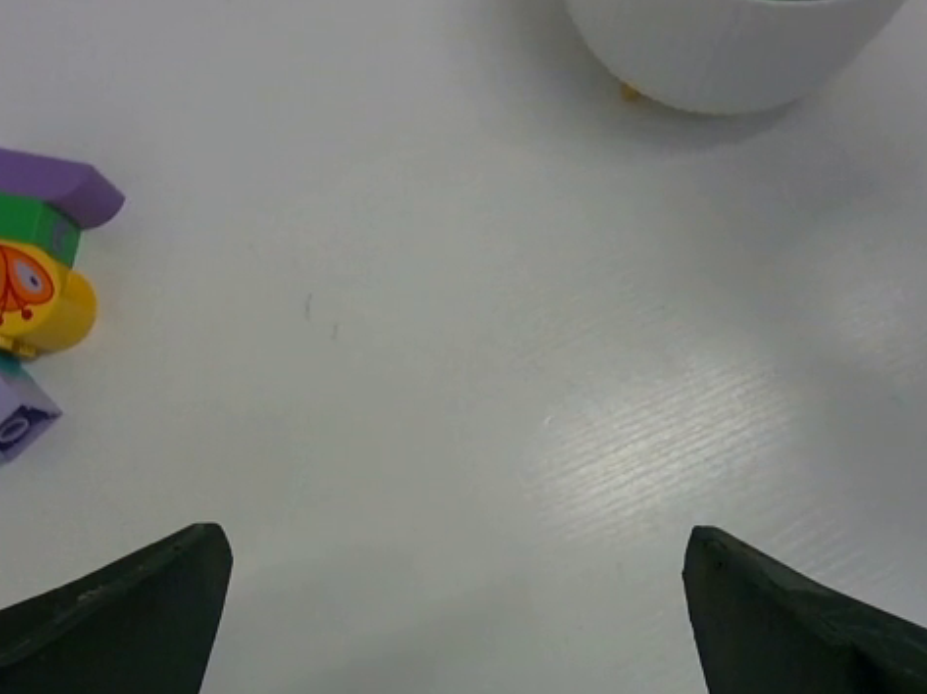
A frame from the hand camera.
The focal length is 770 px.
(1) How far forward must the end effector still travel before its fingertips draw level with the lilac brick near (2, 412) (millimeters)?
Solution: 125 mm
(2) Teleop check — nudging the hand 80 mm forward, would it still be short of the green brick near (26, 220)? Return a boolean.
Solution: true
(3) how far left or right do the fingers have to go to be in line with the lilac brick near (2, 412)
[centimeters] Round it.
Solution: 19 cm left
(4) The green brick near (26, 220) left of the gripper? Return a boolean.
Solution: true
